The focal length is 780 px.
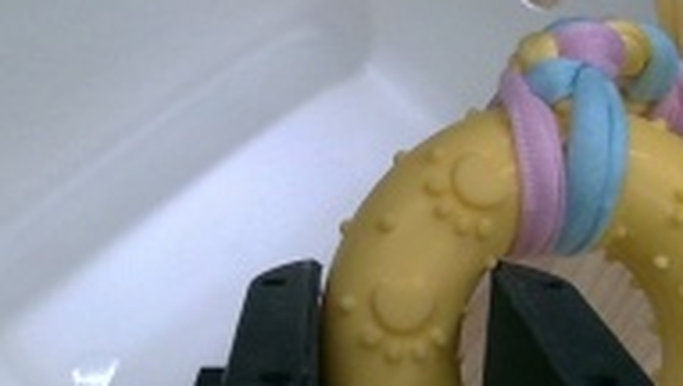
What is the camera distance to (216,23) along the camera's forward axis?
13.99 inches

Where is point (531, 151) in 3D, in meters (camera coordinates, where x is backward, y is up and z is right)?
(-0.088, 0.004, 0.021)

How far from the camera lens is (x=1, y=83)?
0.948ft

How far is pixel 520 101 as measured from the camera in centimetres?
9.1

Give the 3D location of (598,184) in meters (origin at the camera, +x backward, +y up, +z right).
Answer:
(-0.087, 0.001, 0.028)

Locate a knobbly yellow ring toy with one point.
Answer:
(395, 355)

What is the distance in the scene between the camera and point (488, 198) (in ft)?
0.28

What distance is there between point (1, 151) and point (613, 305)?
263mm

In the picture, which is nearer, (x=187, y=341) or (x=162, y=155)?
(x=187, y=341)

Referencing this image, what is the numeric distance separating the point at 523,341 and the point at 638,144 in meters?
0.03

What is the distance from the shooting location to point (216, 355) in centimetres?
30.9

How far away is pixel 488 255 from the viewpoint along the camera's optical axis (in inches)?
3.53

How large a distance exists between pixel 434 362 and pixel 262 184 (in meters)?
0.27

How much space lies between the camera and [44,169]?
330 millimetres

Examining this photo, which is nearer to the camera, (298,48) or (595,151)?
(595,151)

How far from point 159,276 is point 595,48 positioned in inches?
10.19

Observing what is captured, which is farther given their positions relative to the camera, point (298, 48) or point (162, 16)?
point (298, 48)

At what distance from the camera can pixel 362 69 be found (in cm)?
38.1
